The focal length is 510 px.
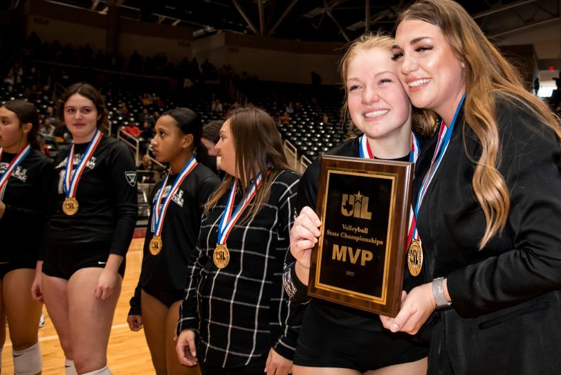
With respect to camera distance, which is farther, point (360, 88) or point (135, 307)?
point (135, 307)

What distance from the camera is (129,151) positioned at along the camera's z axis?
2605 millimetres

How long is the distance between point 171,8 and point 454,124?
66.4 feet

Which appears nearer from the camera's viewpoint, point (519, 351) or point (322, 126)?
point (519, 351)

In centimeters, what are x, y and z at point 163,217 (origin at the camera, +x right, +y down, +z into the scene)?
(-56, 14, 248)

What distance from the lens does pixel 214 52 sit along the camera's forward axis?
2288cm

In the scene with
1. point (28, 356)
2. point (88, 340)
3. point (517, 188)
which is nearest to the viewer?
point (517, 188)

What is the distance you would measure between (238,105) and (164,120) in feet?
1.36

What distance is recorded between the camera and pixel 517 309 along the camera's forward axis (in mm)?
1042

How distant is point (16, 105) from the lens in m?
2.93

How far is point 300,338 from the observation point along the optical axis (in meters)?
1.45

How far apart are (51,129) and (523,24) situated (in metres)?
21.4

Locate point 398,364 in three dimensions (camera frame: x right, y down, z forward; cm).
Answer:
(31, 47, 136)

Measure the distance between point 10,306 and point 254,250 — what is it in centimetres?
166

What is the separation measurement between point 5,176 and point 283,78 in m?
21.0

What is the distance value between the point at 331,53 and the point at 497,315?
23.5m

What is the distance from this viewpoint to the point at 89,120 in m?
2.54

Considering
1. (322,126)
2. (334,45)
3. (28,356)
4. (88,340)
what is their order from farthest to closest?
(334,45)
(322,126)
(28,356)
(88,340)

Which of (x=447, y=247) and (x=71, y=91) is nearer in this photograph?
(x=447, y=247)

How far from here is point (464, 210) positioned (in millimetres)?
1060

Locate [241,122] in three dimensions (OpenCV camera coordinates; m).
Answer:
(-0.15, -0.25, 1.98)

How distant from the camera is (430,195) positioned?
3.78 feet

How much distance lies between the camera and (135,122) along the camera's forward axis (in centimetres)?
1413
